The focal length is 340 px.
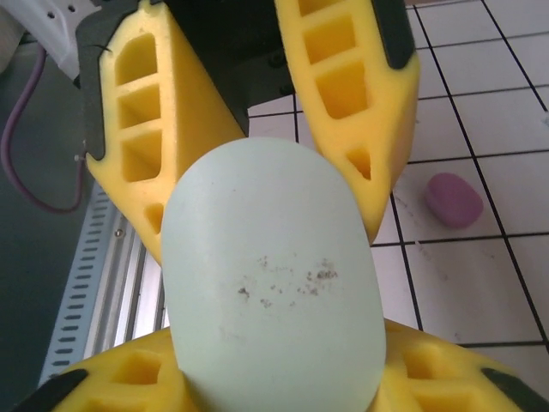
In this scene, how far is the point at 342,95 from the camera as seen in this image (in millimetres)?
74

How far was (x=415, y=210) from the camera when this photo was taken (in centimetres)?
36.1

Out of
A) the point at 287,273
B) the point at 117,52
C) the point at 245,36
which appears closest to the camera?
the point at 287,273

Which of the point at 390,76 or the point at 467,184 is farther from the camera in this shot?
the point at 467,184

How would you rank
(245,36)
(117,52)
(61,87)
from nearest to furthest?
(117,52) → (245,36) → (61,87)

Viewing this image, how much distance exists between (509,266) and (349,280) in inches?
13.28

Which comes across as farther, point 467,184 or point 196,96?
point 467,184

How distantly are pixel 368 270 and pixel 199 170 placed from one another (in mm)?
37

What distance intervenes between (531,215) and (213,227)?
1.282 ft

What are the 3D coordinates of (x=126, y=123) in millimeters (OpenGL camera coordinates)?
(-36, 21, -83)

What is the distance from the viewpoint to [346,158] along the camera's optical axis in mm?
67

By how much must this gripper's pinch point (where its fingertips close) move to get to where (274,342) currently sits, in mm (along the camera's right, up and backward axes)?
(-2, 12, 35)

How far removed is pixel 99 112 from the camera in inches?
3.26

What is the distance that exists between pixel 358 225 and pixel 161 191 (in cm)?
4.4

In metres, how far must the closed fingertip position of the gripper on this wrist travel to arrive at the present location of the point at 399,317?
0.254

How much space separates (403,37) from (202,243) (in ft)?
0.186

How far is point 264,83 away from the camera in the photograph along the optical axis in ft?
0.426

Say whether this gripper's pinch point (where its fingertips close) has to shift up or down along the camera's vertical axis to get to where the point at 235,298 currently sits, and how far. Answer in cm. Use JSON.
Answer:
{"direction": "up", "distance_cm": 1.9}

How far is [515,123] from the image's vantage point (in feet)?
1.313

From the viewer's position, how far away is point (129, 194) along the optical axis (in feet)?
0.256

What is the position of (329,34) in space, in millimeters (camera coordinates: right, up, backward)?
(12, 38, -73)

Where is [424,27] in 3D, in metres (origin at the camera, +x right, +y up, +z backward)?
(0.227, 0.277, -0.509)

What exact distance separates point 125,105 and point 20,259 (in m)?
0.420

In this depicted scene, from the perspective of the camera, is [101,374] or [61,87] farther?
[61,87]

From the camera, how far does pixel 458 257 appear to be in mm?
330

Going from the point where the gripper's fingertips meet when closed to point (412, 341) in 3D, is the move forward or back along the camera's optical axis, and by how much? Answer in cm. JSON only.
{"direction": "back", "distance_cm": 2.0}

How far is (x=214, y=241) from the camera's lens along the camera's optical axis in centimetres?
6.3
